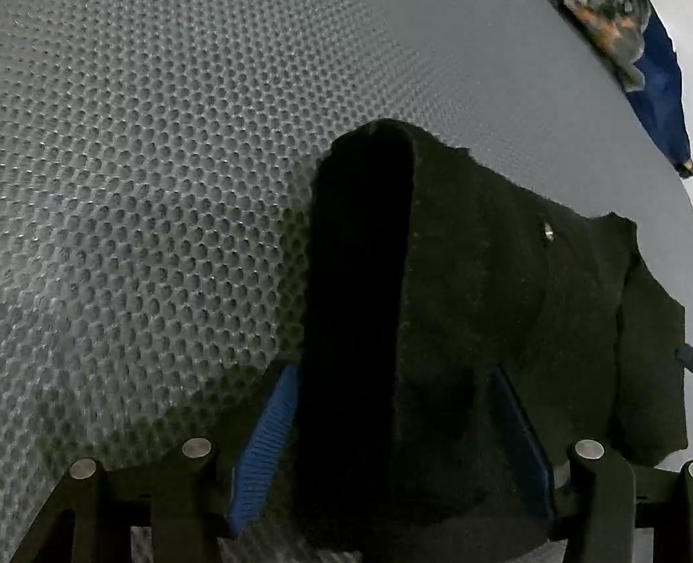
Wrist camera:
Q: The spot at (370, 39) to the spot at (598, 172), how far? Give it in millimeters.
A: 273 mm
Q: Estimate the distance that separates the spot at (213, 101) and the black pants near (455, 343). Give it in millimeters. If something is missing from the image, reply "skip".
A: 117 mm
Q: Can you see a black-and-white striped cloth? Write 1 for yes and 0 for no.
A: 0
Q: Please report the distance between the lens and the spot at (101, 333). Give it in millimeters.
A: 101 mm
